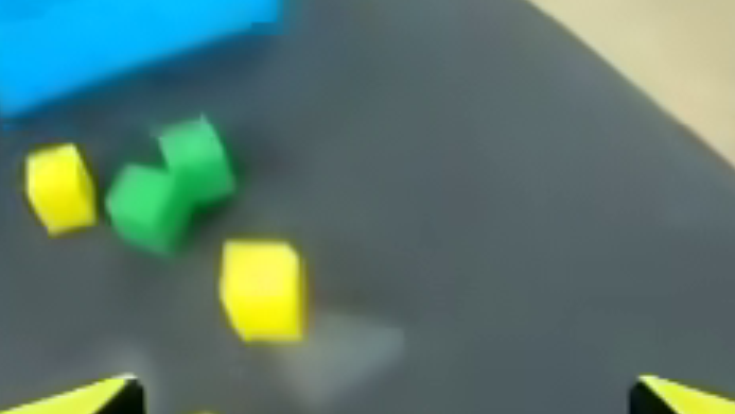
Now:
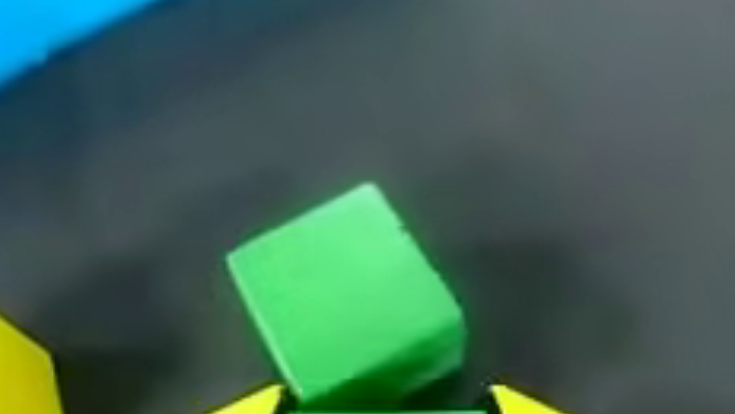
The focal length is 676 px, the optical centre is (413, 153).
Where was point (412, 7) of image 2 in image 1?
[258, 77]
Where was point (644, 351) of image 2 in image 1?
[301, 190]
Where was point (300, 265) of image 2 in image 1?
[190, 141]
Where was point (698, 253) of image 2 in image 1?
[333, 163]
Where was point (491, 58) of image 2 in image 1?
[282, 97]
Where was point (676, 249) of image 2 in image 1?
[325, 162]
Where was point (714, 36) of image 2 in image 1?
[378, 92]
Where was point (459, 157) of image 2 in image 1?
[258, 129]
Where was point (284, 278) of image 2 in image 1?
[184, 144]
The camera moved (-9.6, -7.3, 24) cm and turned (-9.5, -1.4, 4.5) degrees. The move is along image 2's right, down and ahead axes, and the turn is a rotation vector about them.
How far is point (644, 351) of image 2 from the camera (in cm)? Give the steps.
In image 1: (301, 190)
Lens distortion: too large to triangulate
Estimated depth ≈ 11.9 cm
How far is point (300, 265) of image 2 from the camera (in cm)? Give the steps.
In image 1: (190, 141)
Lens distortion: too large to triangulate
Estimated depth ≈ 10.7 cm
